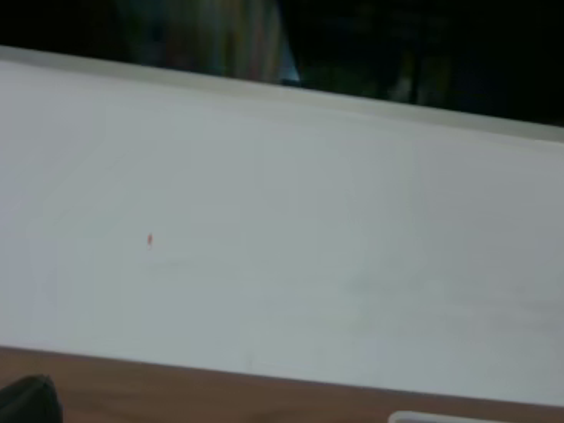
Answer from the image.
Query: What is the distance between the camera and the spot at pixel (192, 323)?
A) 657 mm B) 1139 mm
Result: A
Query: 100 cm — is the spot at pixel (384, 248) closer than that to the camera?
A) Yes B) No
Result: A
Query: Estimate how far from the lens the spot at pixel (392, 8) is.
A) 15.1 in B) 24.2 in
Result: B
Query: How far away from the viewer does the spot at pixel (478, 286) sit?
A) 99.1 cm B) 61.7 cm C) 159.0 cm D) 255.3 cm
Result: B
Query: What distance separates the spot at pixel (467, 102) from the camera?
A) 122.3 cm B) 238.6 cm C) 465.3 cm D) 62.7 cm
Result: D
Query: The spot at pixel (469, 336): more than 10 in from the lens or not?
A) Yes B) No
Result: A
